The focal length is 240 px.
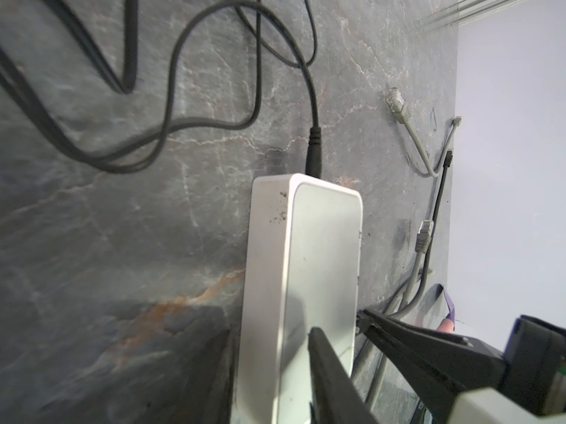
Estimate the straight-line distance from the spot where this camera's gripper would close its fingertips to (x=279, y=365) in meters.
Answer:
0.008

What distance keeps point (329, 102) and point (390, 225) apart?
151 millimetres

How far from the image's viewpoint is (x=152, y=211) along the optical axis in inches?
2.93

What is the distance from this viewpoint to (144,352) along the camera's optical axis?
7.5cm

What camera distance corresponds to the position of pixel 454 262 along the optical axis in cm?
59.9

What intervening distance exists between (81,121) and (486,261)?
0.739m

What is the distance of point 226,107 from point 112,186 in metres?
0.051

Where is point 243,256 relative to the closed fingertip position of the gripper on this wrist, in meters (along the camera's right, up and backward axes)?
(-0.010, 0.031, -0.010)

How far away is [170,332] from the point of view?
81 millimetres

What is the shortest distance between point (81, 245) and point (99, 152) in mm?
24

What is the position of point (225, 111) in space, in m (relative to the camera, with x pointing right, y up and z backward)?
(-0.023, 0.038, -0.094)

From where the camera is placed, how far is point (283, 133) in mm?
121

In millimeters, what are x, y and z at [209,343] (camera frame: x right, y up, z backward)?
(-29, -49, -93)

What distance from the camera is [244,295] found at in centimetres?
10.5

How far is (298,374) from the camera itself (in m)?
0.100

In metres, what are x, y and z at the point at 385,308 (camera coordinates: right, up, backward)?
(0.103, -0.092, -0.252)

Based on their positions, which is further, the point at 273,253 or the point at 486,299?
the point at 486,299

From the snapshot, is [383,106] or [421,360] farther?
[383,106]

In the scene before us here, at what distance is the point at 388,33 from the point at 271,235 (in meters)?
0.234

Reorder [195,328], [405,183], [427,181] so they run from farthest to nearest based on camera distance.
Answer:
[427,181] → [405,183] → [195,328]

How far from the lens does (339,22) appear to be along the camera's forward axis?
0.159m

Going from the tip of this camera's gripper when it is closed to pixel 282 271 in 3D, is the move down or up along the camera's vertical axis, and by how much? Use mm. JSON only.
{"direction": "up", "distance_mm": 29}

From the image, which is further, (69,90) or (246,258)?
(246,258)

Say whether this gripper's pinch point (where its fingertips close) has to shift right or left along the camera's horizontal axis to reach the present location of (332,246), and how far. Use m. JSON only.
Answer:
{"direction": "right", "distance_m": 0.031}

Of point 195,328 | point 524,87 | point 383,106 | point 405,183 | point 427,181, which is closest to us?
point 195,328

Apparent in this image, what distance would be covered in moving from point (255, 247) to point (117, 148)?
6.0 centimetres

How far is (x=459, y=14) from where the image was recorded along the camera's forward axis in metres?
0.577
